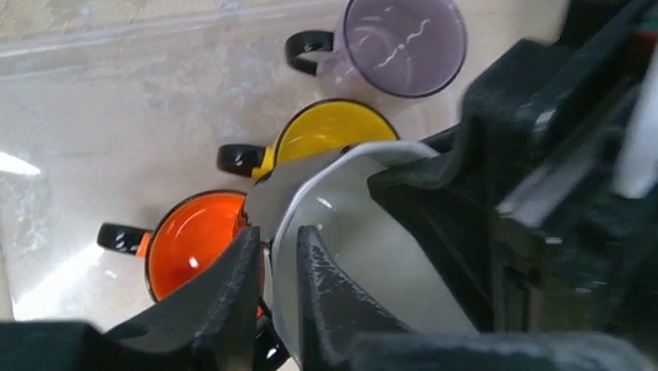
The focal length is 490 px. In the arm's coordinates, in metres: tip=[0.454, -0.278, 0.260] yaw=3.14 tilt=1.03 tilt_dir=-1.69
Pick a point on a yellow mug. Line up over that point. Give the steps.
Yellow mug: pixel (327, 125)
Where the gripper would land: (234, 243)
Error right in the picture ≈ 0.057 m
Error up in the picture ≈ 0.079 m
Picture right, in the arm's axes = (cos(yaw), sin(yaw)) = (cos(3.14), sin(3.14)) = (-1.000, 0.002)
Picture up, in the arm's axes = (-sin(yaw), cos(yaw)) = (-0.002, -1.000)
Move = error right × picture right + error up × picture up = 0.057 × (-1.000, 0.002) + 0.079 × (-0.002, -1.000) = (-0.057, -0.079) m
Goal = tip + move = (0.454, -0.278) + (-0.057, -0.079) = (0.397, -0.357) m
Length of the move = √((-0.057)² + (-0.079)²) = 0.097 m
Lined up before moving (within 0.02 m)? 0.097 ≥ 0.02, so no
